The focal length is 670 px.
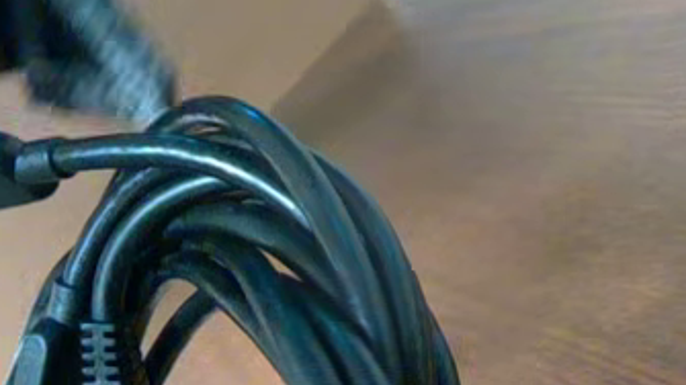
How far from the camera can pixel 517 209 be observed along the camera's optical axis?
15.21 inches

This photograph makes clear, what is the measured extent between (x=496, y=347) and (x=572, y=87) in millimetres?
208

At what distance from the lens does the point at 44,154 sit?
4.95 inches

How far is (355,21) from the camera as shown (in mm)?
1002

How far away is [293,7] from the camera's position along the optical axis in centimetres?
96.2

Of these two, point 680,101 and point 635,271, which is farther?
point 680,101

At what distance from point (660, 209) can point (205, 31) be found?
73.9 centimetres

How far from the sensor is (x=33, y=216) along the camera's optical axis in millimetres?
856

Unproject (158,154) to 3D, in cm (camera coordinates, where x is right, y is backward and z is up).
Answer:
(-2.9, -10.8, 0.6)

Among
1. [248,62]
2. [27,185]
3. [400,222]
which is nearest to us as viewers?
[27,185]

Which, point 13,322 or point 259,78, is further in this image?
point 259,78

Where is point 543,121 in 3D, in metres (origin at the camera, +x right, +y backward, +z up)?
(0.134, -0.436, 0.047)

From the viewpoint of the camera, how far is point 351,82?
0.80 meters

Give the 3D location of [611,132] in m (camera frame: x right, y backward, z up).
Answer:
(0.156, -0.376, 0.035)

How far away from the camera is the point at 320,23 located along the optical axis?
3.213 ft

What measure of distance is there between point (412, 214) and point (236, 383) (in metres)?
0.17

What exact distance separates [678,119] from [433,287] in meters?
0.17

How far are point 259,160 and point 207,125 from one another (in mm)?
13

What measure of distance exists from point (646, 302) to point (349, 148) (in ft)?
1.33

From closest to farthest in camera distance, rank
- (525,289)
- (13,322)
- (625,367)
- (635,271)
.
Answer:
(625,367), (635,271), (525,289), (13,322)

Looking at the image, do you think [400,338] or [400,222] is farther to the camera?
[400,222]

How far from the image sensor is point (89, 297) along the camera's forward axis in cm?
12.3

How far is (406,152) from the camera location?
0.55 metres
